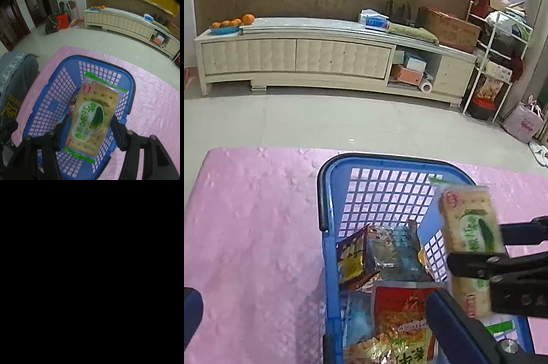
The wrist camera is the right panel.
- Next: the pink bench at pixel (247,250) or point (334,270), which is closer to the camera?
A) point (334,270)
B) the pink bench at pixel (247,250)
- A) point (334,270)
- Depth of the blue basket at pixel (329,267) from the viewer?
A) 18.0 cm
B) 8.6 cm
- A) 18.0 cm
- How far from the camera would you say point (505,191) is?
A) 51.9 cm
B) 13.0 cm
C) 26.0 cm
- A) 51.9 cm
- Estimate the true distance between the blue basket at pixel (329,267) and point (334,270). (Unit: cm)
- 0.4 cm.
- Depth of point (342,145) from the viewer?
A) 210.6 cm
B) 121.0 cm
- B) 121.0 cm
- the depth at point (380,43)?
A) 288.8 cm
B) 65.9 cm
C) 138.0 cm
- C) 138.0 cm
